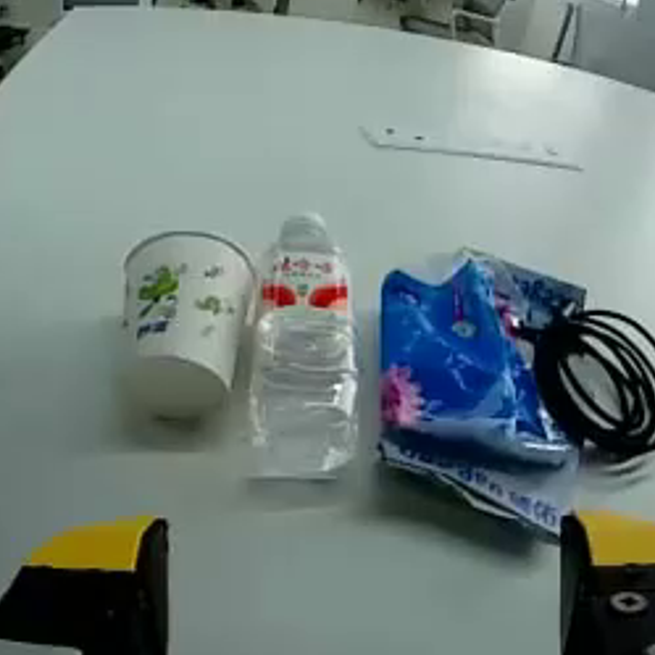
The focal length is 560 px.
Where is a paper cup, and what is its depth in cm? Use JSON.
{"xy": [185, 327], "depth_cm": 24.2}
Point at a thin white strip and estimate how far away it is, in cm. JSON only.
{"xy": [472, 145], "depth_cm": 64.5}
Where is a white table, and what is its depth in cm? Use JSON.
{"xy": [298, 98], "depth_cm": 65.4}
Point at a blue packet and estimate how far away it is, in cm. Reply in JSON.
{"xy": [464, 393], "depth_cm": 27.8}
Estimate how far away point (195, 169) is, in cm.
47.0
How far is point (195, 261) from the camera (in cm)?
26.9
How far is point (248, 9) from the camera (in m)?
2.73
